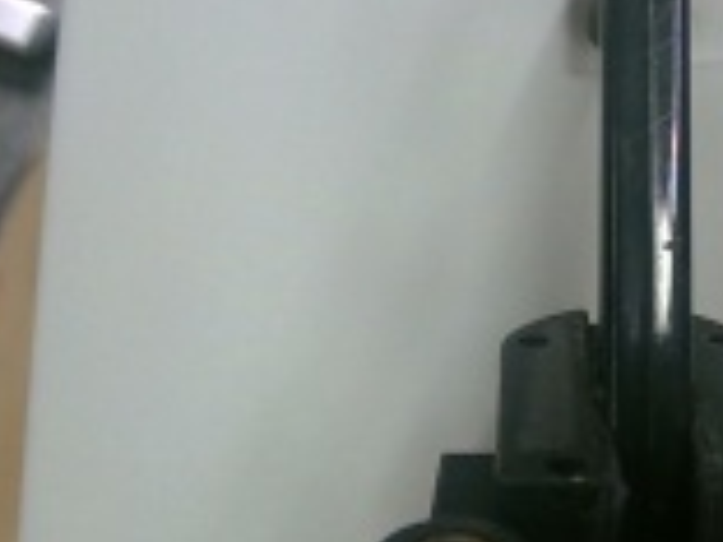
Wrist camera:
- From the camera's point of view, which is nearer: the point at (623, 2) or the point at (34, 11)?
Options: the point at (34, 11) | the point at (623, 2)
- the point at (623, 2)
- What's the distance to the point at (20, 57) from the camera position?
Options: 265.6 cm | 151.4 cm
- 151.4 cm
- the point at (641, 122) or the point at (6, 530) nearer to camera
Options: the point at (6, 530) | the point at (641, 122)
- the point at (641, 122)
- Measure how far the point at (6, 530) and the point at (651, 391) are from each other.
Options: 36.0 cm | 25.7 cm
- 36.0 cm
- What depth would a depth sensor at the camera report for the point at (665, 53)?
Options: 4.5 cm | 9.1 cm
- 9.1 cm
- Work out how far the point at (651, 391) is from the camera's viewpoint.
Options: 13.2 cm | 8.5 cm | 5.5 cm
- 8.5 cm
- Next, the distance between the point at (20, 57) and the point at (665, 53).
Options: 219.6 cm | 152.8 cm
- 152.8 cm
